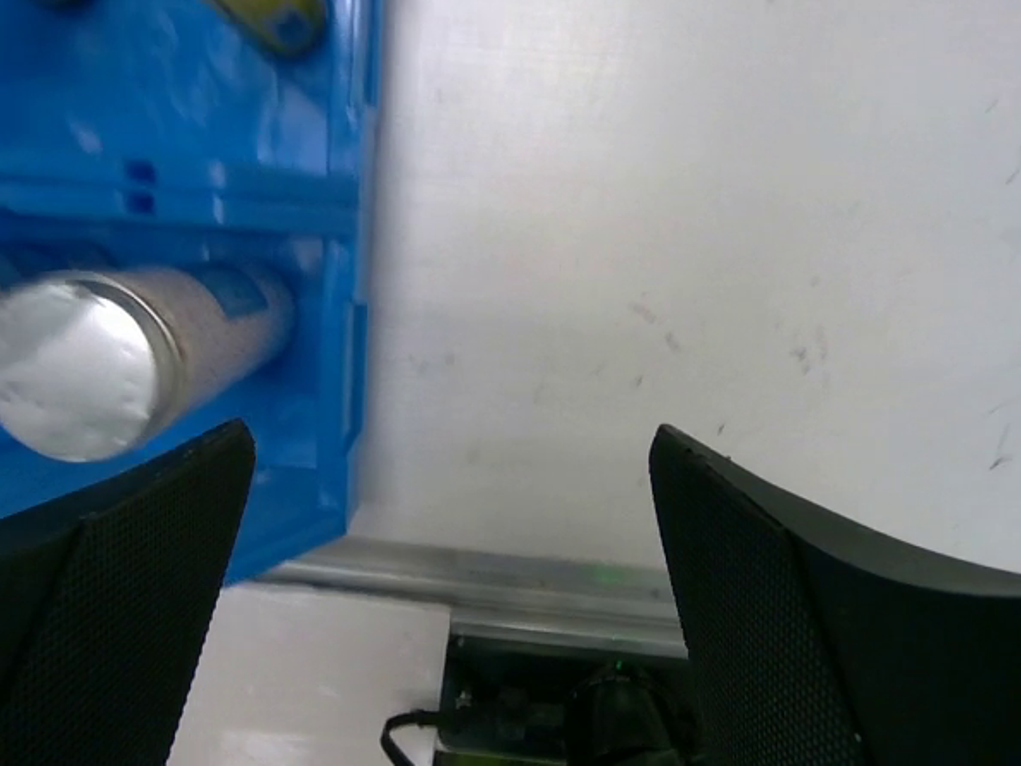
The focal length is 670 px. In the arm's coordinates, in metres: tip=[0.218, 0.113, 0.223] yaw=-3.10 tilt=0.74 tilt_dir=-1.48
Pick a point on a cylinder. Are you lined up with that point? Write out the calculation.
Cylinder: pixel (93, 361)
Where the gripper would land, going straight down: (483, 337)
Gap right in the picture ≈ -0.113 m
Gap up in the picture ≈ 0.008 m (measured parallel to the ground, though from here the point appears below the landing spot)
Picture right, in the arm's axes = (cos(yaw), sin(yaw)) = (cos(-3.10), sin(-3.10)) = (-0.999, -0.042)
Picture up, in the arm's axes = (-sin(yaw), cos(yaw)) = (0.042, -0.999)
Move = gap right × picture right + gap up × picture up = -0.113 × (-0.999, -0.042) + 0.008 × (0.042, -0.999) = (0.113, -0.003) m
Target = tip + move = (0.218, 0.113) + (0.113, -0.003) = (0.331, 0.110) m
Length of the move = √(0.113² + (-0.003)²) = 0.113 m
Lined up (within 0.02 m)? 0.113 ≥ 0.02, so no
